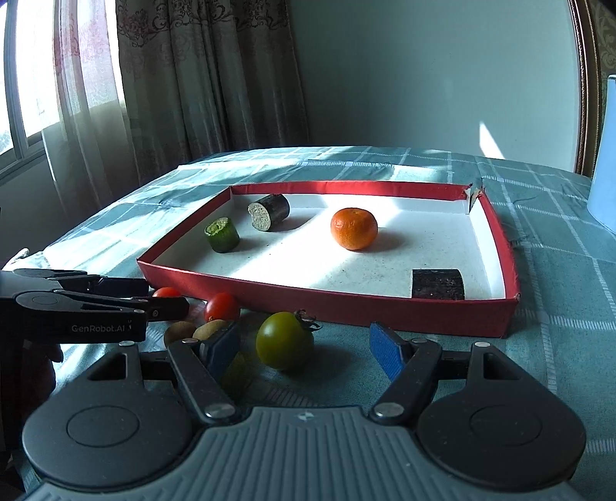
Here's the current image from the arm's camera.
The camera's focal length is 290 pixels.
lens-to-surface at [118, 160] distance: 81 cm
the surface at [535, 269] camera depth: 20 cm
the surface at [477, 47]-the surface at [78, 340] closer to camera: The surface at [78, 340]
depth to the surface at [474, 61]: 70 cm
further back: the surface at [89, 194] or the surface at [245, 193]: The surface at [89, 194]
